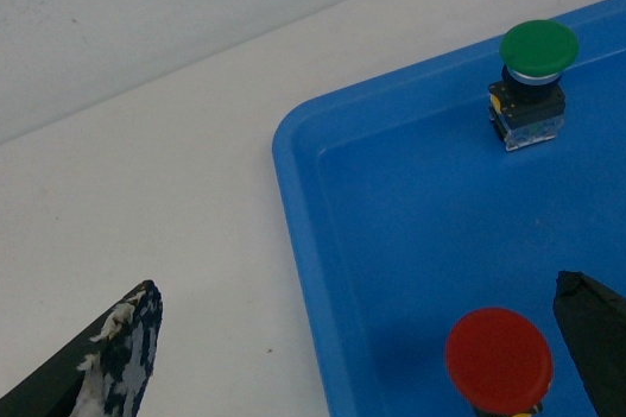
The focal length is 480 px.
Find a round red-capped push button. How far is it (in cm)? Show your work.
Position in the image: (500, 366)
Opposite edges: (453, 383), (543, 338)
Size in the image = sqrt((543 - 453)^2 + (383 - 338)^2) = 101 px
Actual size ≈ 3.6 cm
Distance = focal length * actual size / size in the image = 480 * 3.6 / 101 = 17.1 cm
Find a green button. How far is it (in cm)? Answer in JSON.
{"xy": [537, 48], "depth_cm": 24.8}
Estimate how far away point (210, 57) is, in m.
0.431
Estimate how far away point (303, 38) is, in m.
0.415
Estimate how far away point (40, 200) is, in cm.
38.0
